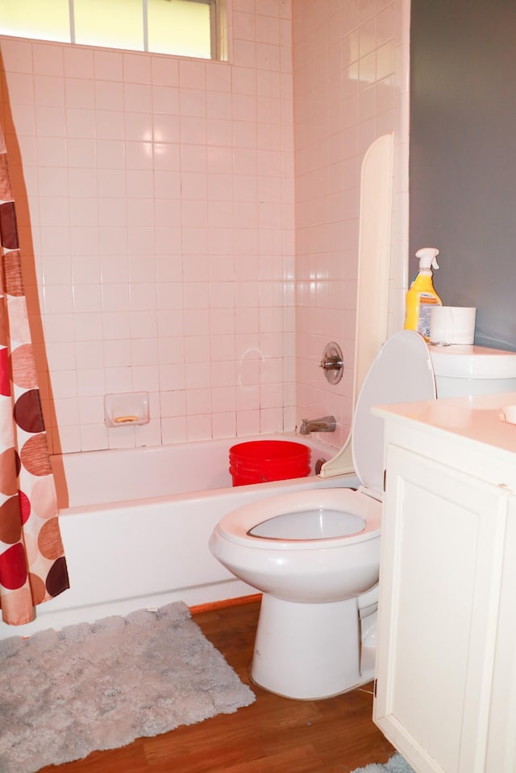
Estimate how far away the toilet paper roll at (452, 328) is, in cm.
167.0
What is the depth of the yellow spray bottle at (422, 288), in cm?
180.8
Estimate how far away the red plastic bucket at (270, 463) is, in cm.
243.0
